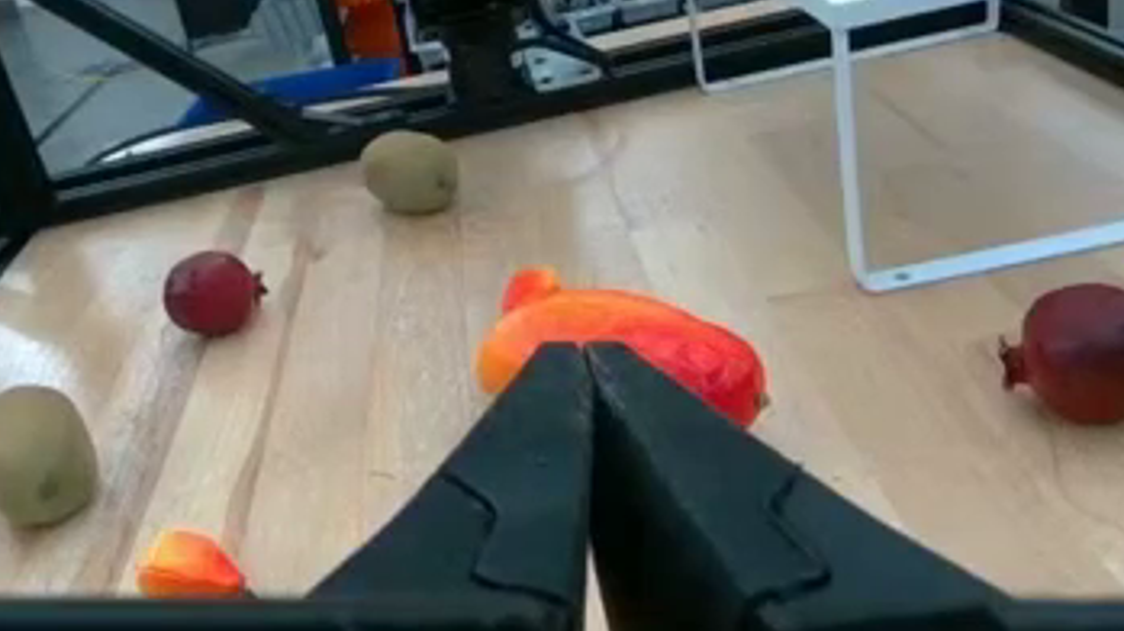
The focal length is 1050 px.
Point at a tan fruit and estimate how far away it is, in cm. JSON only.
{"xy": [30, 436], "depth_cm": 43.3}
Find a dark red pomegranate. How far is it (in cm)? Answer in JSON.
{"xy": [1090, 358], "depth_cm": 34.6}
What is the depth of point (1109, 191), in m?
0.503
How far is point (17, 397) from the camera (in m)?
0.453
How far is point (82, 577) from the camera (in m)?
0.405
